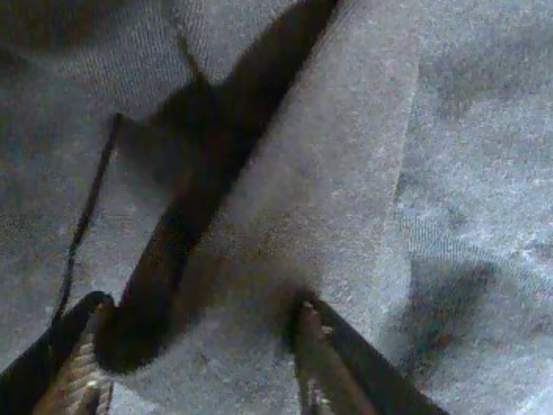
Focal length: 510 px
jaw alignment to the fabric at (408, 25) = 4.0 centimeters right; 4.8 centimeters up
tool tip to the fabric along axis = 3.0 centimeters
